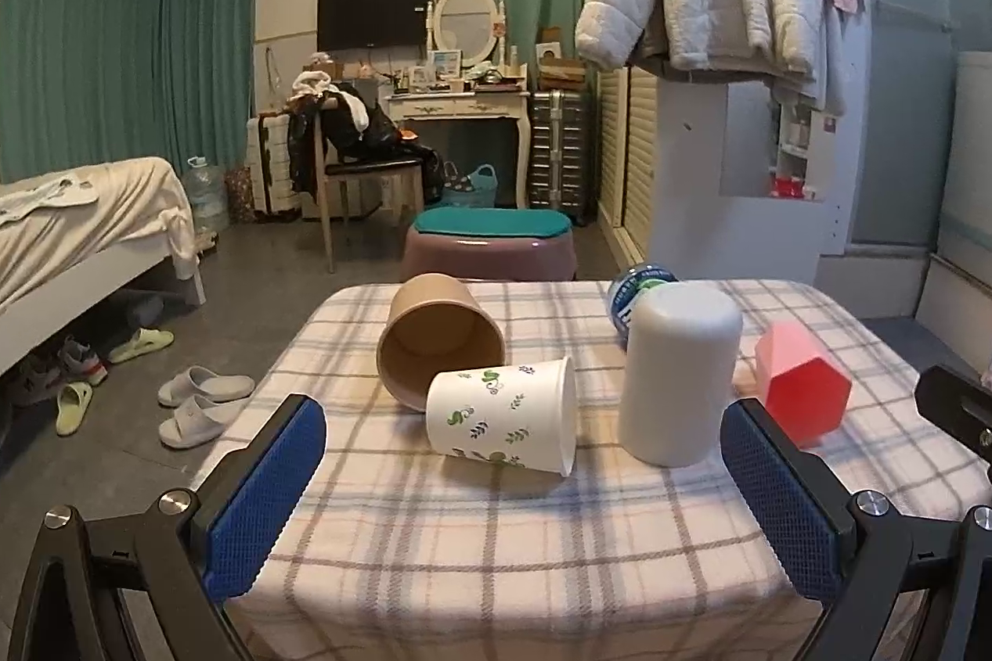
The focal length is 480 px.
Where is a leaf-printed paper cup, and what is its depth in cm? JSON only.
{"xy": [504, 417], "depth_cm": 25.4}
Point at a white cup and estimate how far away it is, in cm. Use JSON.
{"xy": [681, 376], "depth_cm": 25.6}
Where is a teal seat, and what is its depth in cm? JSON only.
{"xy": [492, 222], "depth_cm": 95.7}
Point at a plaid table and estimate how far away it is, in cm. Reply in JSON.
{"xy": [507, 543], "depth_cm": 22.4}
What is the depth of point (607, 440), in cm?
30.4
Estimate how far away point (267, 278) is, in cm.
187.8
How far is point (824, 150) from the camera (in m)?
1.325
